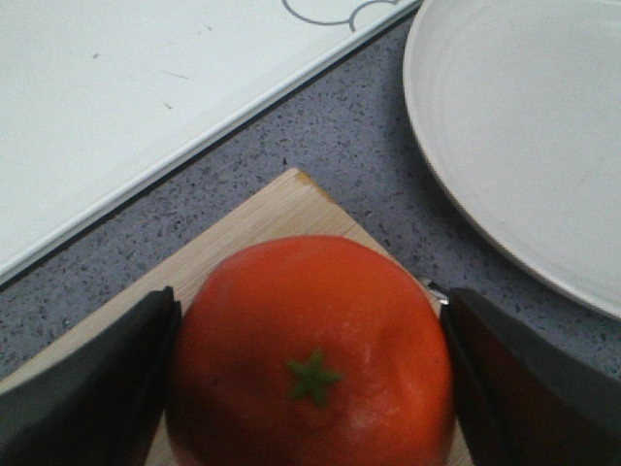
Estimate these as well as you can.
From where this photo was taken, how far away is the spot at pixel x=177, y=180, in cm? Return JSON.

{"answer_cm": 19.2}

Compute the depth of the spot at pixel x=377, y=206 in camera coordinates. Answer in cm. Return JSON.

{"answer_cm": 19.0}

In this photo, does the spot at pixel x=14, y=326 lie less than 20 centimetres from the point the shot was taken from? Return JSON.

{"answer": true}

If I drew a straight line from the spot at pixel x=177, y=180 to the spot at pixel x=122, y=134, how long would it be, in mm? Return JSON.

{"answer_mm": 32}

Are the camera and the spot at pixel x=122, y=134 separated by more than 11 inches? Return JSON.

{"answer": false}

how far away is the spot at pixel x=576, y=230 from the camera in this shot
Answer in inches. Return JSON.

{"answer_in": 7.3}

